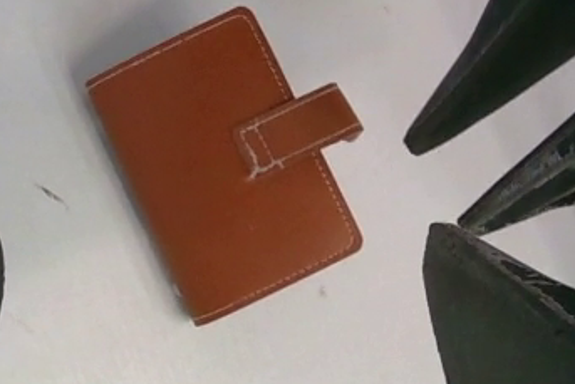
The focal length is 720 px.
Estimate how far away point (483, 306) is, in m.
0.12
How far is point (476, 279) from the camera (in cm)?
11.9
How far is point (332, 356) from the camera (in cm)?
32.5
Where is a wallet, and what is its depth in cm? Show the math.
Position in the image: (218, 141)
Endpoints: (186, 34), (302, 277)
Size in the image = sqrt((302 - 186)^2 + (277 - 34)^2) = 269 px
Actual size: about 10.3 cm
Depth = focal length * actual size / size in the image = 720 * 10.3 / 269 = 27.6 cm
